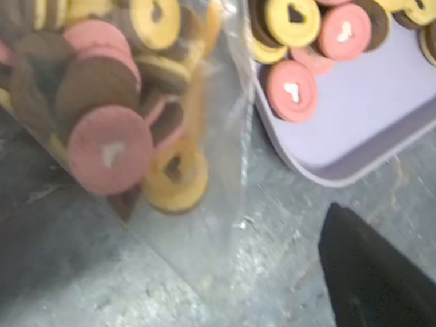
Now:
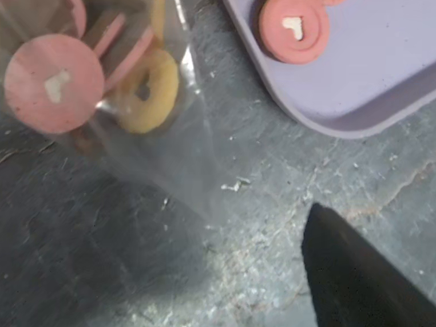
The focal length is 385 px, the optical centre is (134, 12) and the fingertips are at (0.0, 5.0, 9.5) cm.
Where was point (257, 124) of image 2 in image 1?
[259, 171]
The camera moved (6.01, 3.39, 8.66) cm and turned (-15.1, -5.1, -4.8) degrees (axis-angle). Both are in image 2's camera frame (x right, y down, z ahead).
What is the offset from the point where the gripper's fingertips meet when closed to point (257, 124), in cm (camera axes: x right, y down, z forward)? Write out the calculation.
Match in image 1: (259, 171)
Lens distortion: small, but non-square pixels can throw off triangulation
Estimated depth: about 16.5 cm
Right of the camera: about 5.3 cm
Down from the camera: about 4.5 cm
From the fingertips = (right, down, depth) - fingertips = (5.3, 4.5, 16.5) - (0.0, 5.0, 9.5) = (5.3, -0.5, 7.0) cm
Would the fingertips close on that exact spot? no
